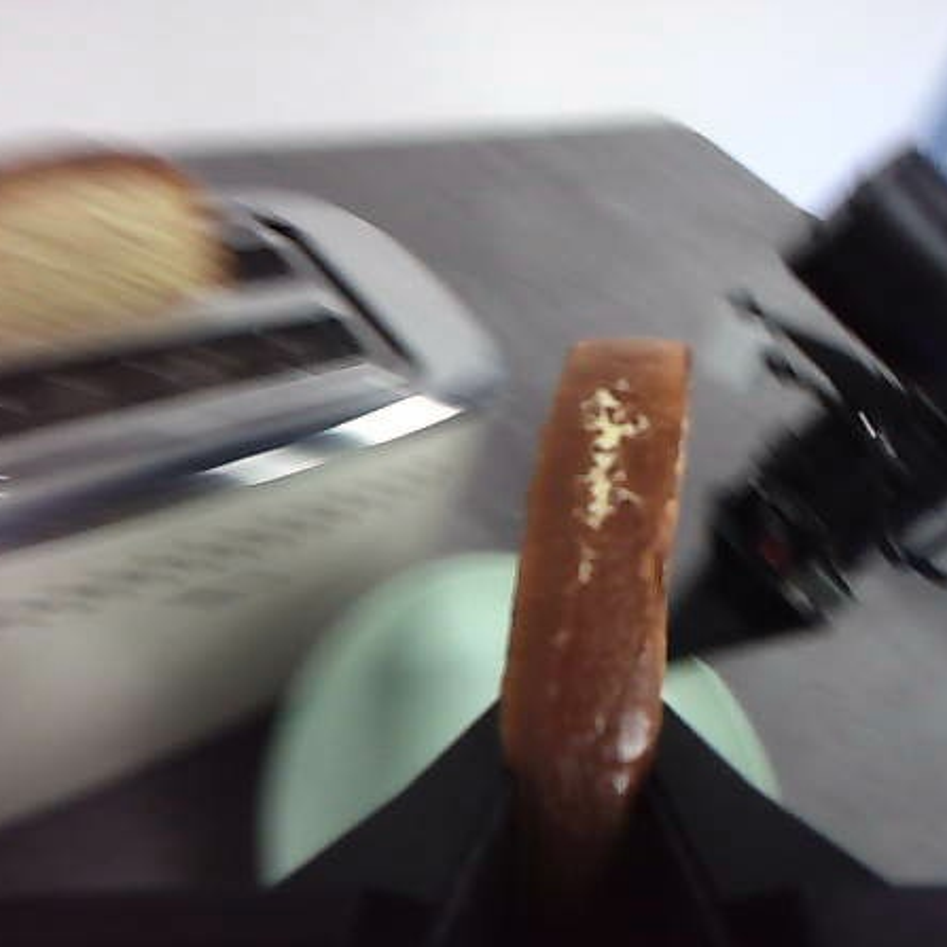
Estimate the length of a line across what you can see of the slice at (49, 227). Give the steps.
Actual size ≈ 6.1 cm
Edges: (34, 157), (75, 341)
Size in pixels = √((75 - 34)² + (341 - 157)²) = 189 px
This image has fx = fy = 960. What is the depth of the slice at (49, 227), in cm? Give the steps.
Depth = focal length × actual size / size in pixels = 960 × 6.1 / 189 = 31.0 cm
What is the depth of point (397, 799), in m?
0.095
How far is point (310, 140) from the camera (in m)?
0.876
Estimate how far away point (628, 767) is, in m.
0.096
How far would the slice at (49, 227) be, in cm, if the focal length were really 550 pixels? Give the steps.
Depth = focal length × actual size / size in pixels = 550 × 6.1 / 189 = 17.8 cm
